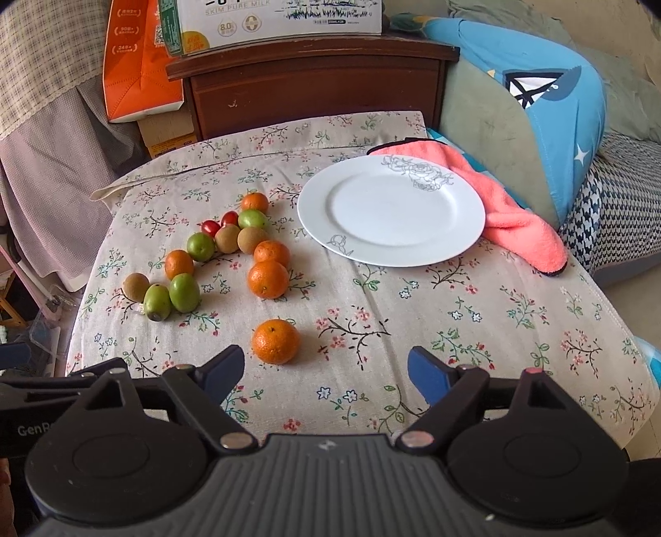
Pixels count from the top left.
Where along the depth axis is the white plate at 375,209, counting from the camera?

In camera coordinates, the white plate at 375,209 has a depth of 32.9cm.

Where along the depth axis is the orange at 276,340, counting from the camera?

In camera coordinates, the orange at 276,340 has a depth of 20.6cm.

Where along the depth axis is the pink towel at 517,230, counting from the camera?

In camera coordinates, the pink towel at 517,230 has a depth of 28.1cm.

Let's figure out how wide the orange at 276,340 is.

The real-world width of the orange at 276,340 is close to 3.2cm.

